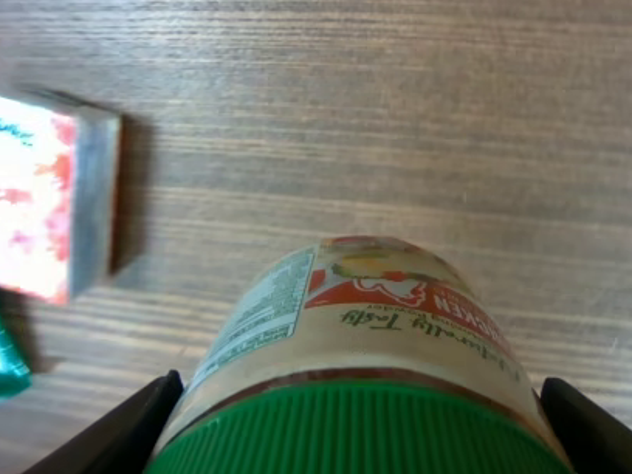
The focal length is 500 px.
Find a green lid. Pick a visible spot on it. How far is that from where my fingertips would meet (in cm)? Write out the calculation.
Where the fingertips would meet: pixel (361, 403), depth: about 9.5 cm
Green lid: pixel (316, 439), depth: about 5.9 cm
Forward = object depth - fingertip depth = 5.9 - 9.5 = -3.6 cm
Right of the fingertips: about -0.5 cm
Down from the fingertips: about -0.9 cm
Straight-line distance = sqrt(forward^2 + right^2 + down^2) = sqrt((-3.6)^2 + (-0.5)^2 + (-0.9)^2) = 3.7 cm
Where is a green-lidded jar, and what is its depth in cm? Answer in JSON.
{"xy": [358, 397], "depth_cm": 6.4}
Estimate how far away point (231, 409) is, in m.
0.07
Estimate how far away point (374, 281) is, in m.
0.09
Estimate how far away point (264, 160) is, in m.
0.19
